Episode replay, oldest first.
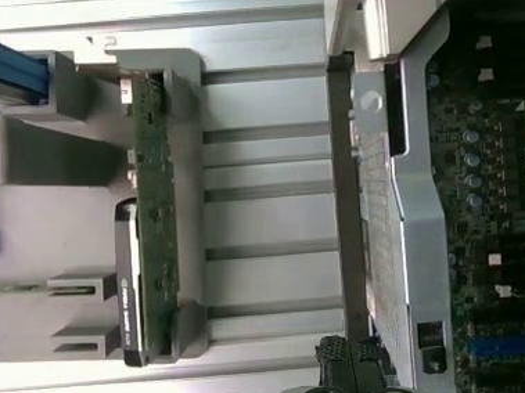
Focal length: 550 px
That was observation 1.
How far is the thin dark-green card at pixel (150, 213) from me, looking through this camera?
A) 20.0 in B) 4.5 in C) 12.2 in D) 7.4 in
C)
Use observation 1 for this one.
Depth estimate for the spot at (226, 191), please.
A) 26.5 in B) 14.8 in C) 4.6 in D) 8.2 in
B)
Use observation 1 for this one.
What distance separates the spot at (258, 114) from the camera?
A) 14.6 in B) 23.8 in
A)
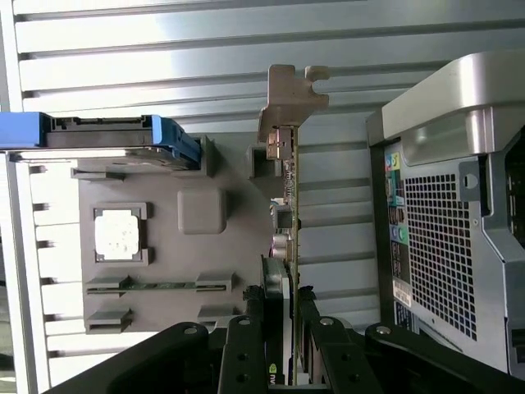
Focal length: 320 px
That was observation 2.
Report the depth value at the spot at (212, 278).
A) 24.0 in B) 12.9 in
B)
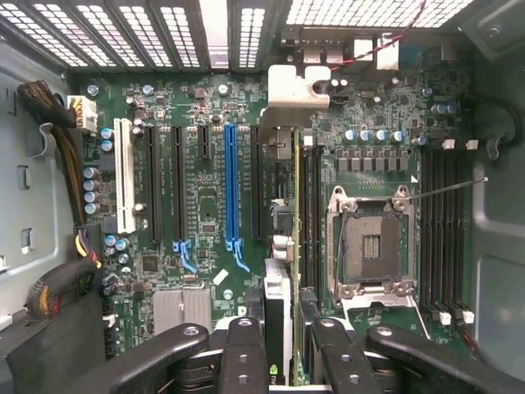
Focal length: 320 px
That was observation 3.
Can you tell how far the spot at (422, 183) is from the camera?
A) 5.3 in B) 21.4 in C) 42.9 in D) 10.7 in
D)
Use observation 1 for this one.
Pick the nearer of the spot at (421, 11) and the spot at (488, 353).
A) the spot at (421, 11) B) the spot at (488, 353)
A)
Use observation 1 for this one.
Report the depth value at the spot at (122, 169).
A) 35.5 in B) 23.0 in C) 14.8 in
C)
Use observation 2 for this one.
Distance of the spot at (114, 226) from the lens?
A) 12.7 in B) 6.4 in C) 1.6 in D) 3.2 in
A)
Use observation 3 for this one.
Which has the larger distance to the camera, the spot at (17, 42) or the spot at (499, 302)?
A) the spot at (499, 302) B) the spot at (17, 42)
A)
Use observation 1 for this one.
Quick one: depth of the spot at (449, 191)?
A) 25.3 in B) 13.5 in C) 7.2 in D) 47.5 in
B)
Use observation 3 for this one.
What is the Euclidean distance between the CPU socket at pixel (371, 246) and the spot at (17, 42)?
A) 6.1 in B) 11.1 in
B)
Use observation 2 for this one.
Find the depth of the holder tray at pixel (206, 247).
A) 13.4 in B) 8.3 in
A)
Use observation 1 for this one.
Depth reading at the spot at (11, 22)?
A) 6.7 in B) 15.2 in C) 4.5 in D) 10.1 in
B)
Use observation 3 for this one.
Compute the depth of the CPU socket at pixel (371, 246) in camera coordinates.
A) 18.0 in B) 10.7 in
B)
